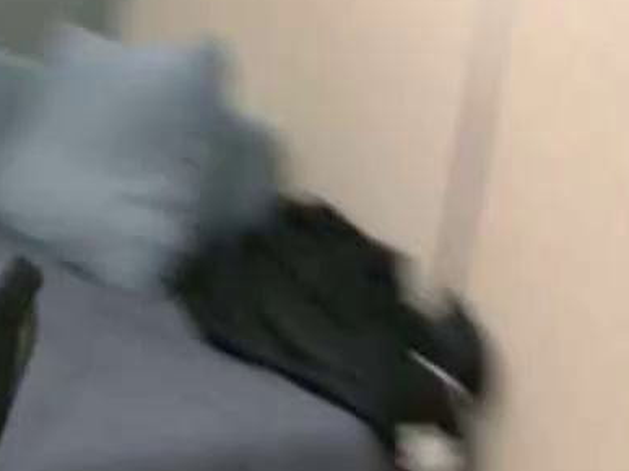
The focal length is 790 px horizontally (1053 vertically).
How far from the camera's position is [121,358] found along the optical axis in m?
1.04

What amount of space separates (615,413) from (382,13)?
69.2cm

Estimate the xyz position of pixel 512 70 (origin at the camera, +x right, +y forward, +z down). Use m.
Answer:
(0.306, 1.220, -0.189)

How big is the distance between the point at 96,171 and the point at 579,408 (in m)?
0.90

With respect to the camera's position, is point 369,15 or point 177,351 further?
point 369,15

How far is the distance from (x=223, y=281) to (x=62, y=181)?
1.288ft

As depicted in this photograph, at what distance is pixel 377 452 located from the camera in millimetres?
1032

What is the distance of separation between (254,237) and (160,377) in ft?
1.40

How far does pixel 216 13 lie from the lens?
1.89m

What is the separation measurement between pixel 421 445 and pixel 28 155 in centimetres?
95.3

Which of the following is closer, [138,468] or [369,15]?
[138,468]

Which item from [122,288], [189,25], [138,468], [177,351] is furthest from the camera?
[189,25]

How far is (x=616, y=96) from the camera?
1077 mm

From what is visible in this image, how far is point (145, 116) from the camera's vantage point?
4.812 ft

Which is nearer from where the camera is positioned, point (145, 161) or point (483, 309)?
point (483, 309)

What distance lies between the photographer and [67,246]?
1438 mm

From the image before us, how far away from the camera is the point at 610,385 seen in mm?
1048

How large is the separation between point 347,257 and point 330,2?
437 millimetres

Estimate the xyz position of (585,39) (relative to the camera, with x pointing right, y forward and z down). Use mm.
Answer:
(387, 1123, -208)

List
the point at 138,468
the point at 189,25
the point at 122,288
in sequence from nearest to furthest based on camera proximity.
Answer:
the point at 138,468, the point at 122,288, the point at 189,25

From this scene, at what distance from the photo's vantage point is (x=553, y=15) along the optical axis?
1.17m

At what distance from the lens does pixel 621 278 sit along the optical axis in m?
1.05

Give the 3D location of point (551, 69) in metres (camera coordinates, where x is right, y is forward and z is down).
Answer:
(0.350, 1.164, -0.183)
